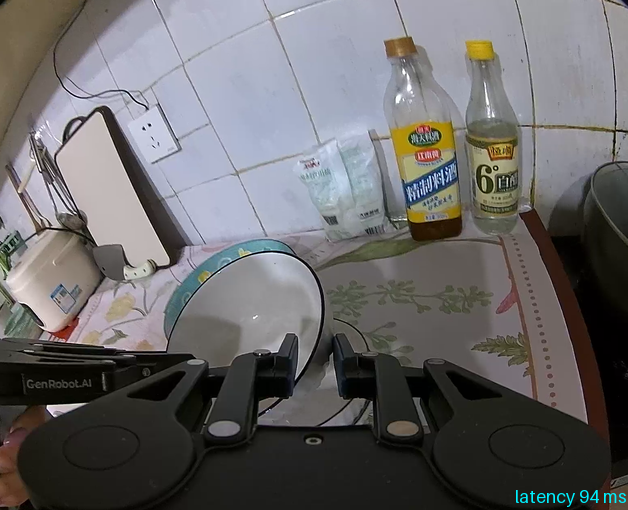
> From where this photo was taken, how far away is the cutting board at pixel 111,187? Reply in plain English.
The depth of the cutting board at pixel 111,187 is 20.0 inches.
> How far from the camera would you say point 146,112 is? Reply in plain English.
Point 146,112 sits 16.4 inches from the camera.
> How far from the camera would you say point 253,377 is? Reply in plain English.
Looking through the camera, point 253,377 is about 3.2 inches away.
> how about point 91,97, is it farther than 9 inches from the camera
yes
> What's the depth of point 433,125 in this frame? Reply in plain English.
The distance from the camera to point 433,125 is 11.6 inches.
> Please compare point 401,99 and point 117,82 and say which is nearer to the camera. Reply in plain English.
Of point 401,99 and point 117,82, the camera is closer to point 401,99.
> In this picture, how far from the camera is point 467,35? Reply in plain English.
Point 467,35 is at a depth of 10.1 inches.
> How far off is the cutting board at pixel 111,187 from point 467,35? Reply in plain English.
The straight-line distance between point 467,35 and the cutting board at pixel 111,187 is 25.9 inches.
